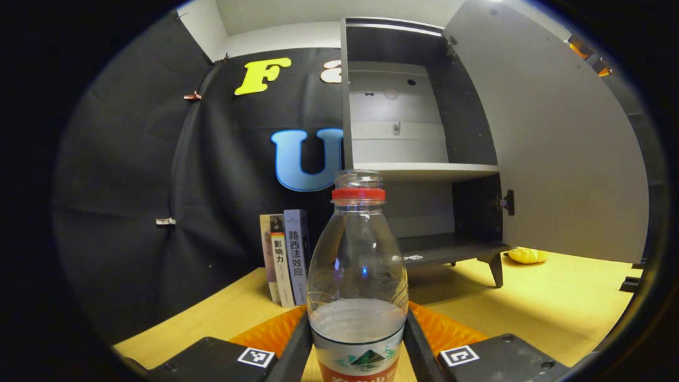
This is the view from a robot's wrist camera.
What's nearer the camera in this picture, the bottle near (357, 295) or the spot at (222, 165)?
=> Of the bottle near (357, 295) and the spot at (222, 165), the one in front from the camera's view is the bottle near (357, 295).
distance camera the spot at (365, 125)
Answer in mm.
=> Measured from the camera, the spot at (365, 125) is 660 millimeters away.
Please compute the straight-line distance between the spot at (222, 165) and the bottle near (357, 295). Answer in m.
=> The straight-line distance between the spot at (222, 165) and the bottle near (357, 295) is 0.913 meters.
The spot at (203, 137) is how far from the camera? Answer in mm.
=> From the viewpoint of this photo, the spot at (203, 137) is 808 millimeters away.
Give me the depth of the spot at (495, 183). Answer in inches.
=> The distance from the camera to the spot at (495, 183) is 15.4 inches.
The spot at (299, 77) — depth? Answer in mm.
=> Seen from the camera, the spot at (299, 77) lies at a depth of 906 millimeters.
